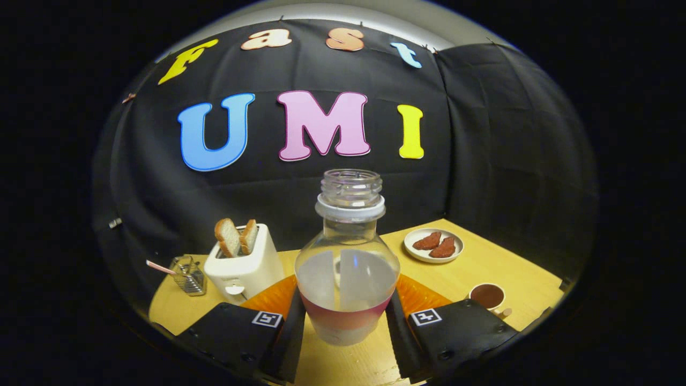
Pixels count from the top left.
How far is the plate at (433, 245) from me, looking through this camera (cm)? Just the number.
49.1
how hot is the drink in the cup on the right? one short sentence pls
I can't tell the drink's temperature from a photo.
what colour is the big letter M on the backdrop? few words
Pink
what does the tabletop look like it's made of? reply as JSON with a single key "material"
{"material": "wood"}
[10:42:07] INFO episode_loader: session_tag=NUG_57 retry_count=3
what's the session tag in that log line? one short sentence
The session tag is NUG_57.
